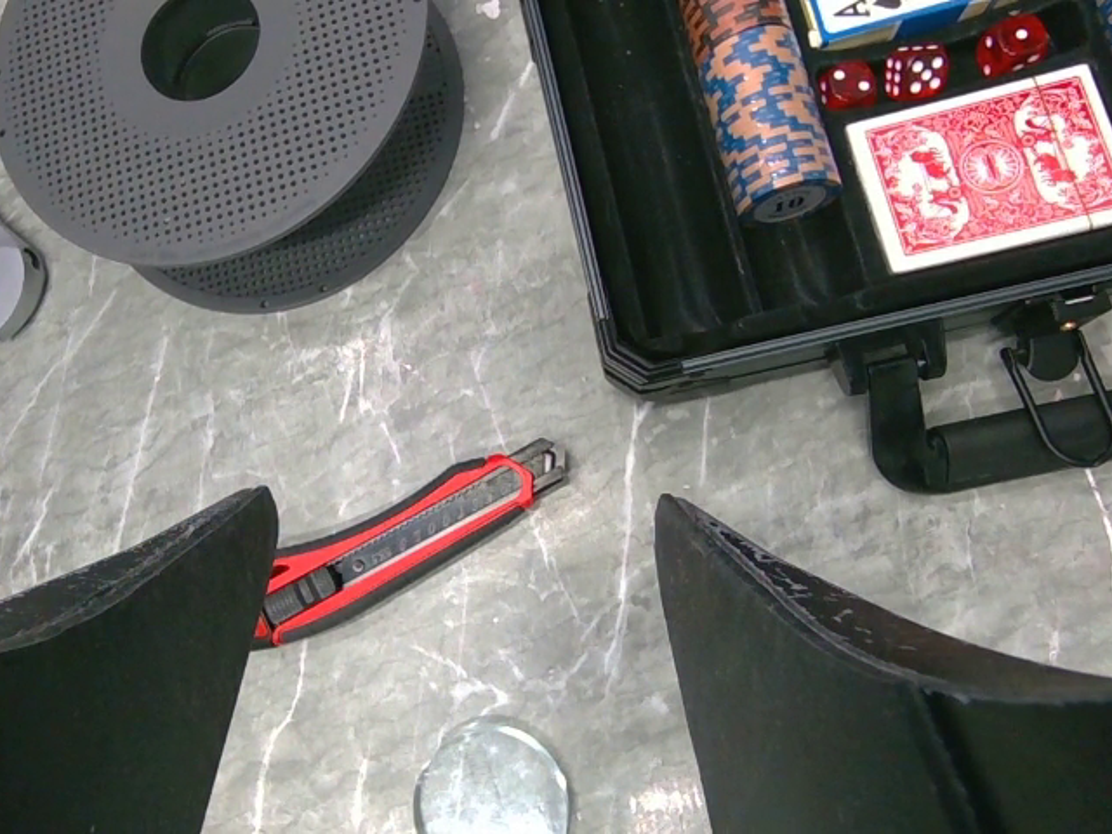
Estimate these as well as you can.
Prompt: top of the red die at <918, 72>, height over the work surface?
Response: 2.4 cm.

